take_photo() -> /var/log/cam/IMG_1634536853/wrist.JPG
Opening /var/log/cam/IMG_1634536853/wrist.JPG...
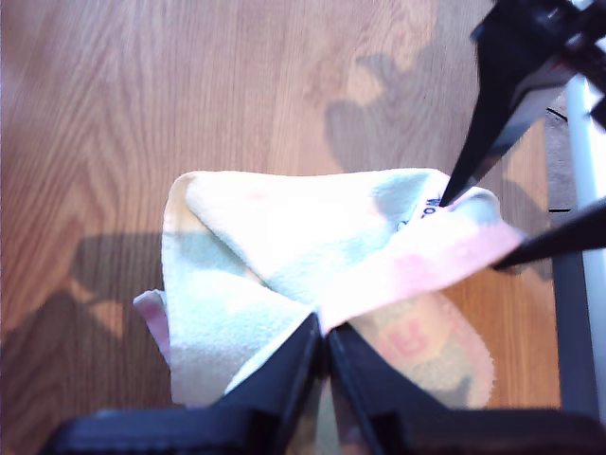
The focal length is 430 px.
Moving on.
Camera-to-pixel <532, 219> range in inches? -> 10.3 inches
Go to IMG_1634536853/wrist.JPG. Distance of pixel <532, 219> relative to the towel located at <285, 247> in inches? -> 6.0 inches
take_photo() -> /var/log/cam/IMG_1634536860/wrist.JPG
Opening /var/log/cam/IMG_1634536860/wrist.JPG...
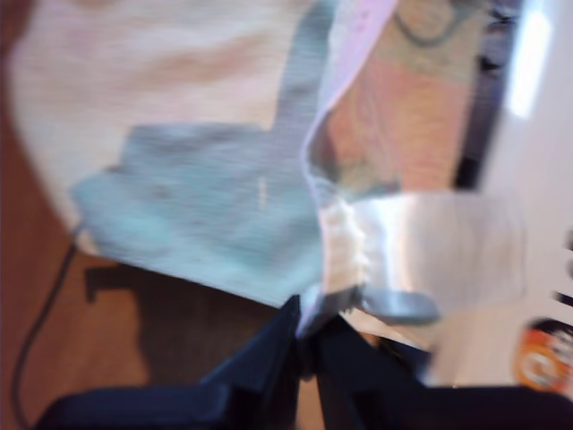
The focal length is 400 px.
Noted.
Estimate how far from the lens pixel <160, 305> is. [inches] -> 9.8 inches
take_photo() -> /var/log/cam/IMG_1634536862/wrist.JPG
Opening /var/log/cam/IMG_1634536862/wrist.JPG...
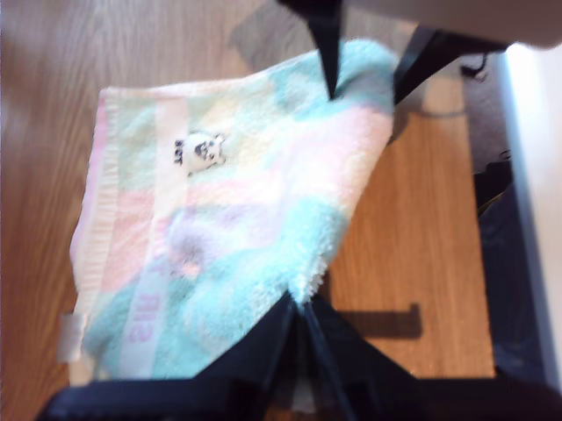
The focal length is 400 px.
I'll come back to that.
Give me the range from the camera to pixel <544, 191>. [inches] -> 10.0 inches
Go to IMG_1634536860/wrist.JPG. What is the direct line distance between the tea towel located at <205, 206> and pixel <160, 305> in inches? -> 2.6 inches
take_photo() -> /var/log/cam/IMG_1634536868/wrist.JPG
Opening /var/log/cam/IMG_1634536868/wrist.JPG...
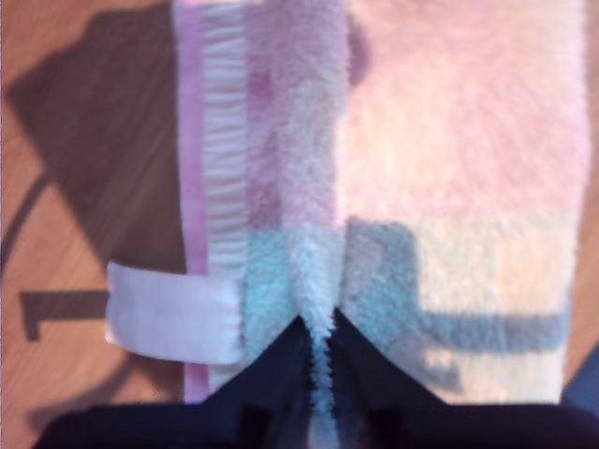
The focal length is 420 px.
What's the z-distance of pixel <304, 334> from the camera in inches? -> 4.4 inches
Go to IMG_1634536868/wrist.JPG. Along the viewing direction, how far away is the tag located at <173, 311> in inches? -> 5.9 inches
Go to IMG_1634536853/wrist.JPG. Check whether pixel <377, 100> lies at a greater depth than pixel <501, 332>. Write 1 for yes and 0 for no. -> 1
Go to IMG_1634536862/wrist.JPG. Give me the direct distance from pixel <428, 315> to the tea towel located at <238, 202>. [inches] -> 5.6 inches
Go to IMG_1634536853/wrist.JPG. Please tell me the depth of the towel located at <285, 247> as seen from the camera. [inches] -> 9.4 inches
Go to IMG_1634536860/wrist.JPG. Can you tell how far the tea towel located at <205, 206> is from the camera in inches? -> 10.1 inches
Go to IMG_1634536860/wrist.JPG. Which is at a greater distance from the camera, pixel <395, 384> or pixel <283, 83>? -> pixel <283, 83>
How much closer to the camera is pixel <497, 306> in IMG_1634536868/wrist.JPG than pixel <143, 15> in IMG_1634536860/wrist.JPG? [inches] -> 4.5 inches
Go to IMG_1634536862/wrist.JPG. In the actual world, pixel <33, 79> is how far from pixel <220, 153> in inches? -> 7.5 inches
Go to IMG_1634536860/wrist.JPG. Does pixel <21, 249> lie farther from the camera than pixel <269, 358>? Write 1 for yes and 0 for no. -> 1
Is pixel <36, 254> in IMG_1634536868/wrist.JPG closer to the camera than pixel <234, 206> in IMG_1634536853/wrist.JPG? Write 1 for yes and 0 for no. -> 1
